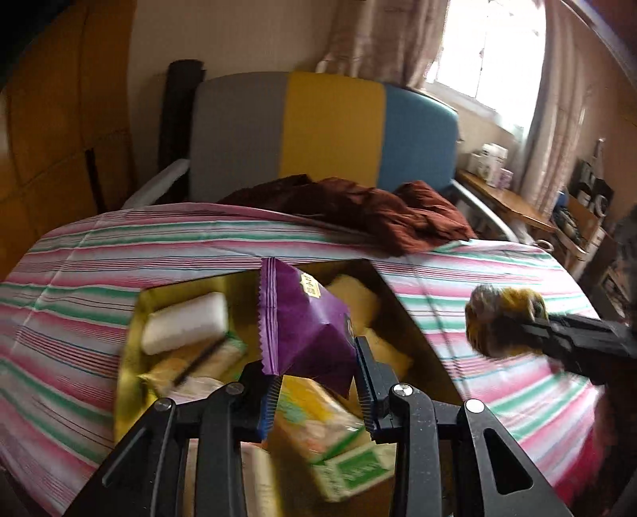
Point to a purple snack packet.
(305,325)

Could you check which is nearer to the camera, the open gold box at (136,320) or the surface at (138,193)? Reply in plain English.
Closer: the open gold box at (136,320)

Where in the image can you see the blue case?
I can't see the blue case here.

